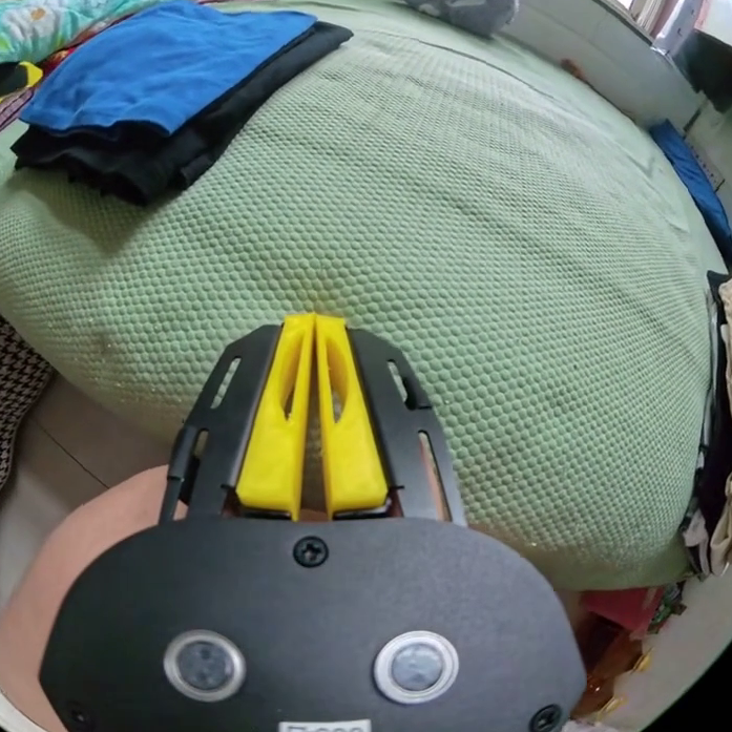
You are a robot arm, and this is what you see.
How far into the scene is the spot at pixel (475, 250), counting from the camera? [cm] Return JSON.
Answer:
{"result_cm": 18.8}
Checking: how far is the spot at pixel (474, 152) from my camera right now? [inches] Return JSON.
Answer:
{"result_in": 8.6}
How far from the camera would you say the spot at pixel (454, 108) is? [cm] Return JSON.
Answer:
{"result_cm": 23.7}
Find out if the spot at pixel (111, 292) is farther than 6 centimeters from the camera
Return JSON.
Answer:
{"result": true}
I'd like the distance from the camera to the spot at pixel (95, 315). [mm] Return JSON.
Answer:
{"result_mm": 130}
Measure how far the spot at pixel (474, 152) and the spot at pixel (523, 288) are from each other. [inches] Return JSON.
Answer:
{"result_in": 5.7}
